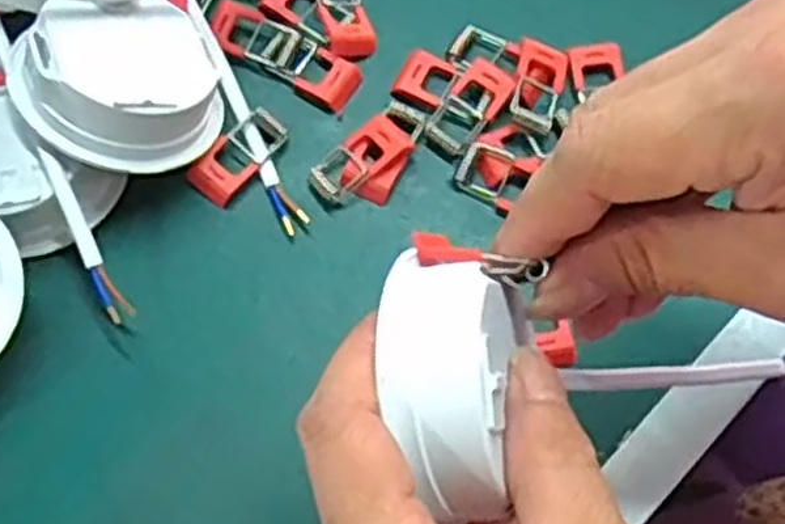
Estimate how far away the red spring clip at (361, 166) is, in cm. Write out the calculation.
Opposite edges: (327, 204), (410, 134)
Physical size ≈ 3.8 cm
Apparent size = sqrt((410 - 327)^2 + (204 - 134)^2) = 109 px
Focal length ≈ 950 px
Depth = focal length * physical size / apparent size = 950 * 3.8 / 109 = 33.1 cm
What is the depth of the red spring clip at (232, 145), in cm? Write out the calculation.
Opposite edges: (274, 117), (201, 194)
Physical size ≈ 3.8 cm
Apparent size = sqrt((274 - 201)^2 + (194 - 117)^2) = 106 px
Depth = focal length * physical size / apparent size = 950 * 3.8 / 106 = 34.1 cm
